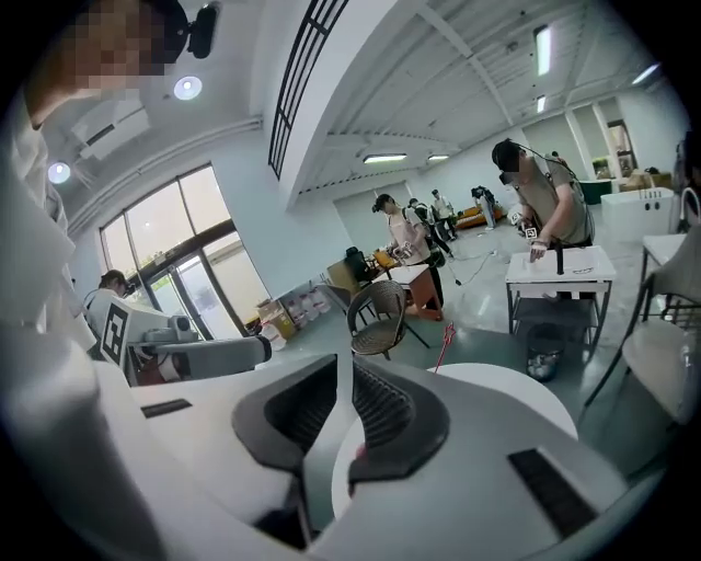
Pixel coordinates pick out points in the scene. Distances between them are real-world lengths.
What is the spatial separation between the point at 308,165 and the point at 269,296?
2.75 metres

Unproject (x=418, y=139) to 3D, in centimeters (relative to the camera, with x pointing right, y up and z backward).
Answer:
(165.3, 319.8, -307.8)

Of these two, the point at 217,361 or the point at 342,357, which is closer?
the point at 217,361

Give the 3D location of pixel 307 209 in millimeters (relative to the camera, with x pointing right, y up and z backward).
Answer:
(-1042, 1647, -3930)

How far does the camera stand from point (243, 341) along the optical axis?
0.418 feet

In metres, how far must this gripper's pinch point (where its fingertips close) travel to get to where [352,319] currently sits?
1.32

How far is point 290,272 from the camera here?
3.72 metres

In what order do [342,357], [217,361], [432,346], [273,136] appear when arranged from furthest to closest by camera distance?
[273,136]
[342,357]
[432,346]
[217,361]

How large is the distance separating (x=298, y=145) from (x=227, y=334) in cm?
405.3

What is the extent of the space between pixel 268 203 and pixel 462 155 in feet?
18.49

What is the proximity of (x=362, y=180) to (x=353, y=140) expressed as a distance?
8.475 feet

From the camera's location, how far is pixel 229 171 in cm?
302.2

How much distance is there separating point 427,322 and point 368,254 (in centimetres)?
329.4

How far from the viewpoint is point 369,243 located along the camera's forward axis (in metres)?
4.75

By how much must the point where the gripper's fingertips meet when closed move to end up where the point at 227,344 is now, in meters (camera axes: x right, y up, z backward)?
(-0.097, -0.006, -0.010)

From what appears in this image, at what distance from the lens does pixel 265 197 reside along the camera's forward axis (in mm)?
3463

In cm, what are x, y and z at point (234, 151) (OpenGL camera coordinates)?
(-279.1, 303.6, -301.0)

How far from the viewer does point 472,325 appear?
1562 mm

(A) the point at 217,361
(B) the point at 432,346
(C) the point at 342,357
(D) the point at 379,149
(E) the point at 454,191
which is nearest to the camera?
(A) the point at 217,361

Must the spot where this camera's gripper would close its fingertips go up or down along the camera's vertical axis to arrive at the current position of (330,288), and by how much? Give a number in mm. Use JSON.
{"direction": "down", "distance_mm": 79}

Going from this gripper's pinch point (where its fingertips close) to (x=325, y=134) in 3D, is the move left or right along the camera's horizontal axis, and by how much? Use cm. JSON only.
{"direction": "left", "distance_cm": 26.9}

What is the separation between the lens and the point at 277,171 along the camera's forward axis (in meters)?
3.33

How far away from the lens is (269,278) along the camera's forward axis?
3512 mm

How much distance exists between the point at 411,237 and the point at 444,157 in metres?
4.35

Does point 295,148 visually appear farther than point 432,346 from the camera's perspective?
Yes

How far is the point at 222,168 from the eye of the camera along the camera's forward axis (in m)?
2.94
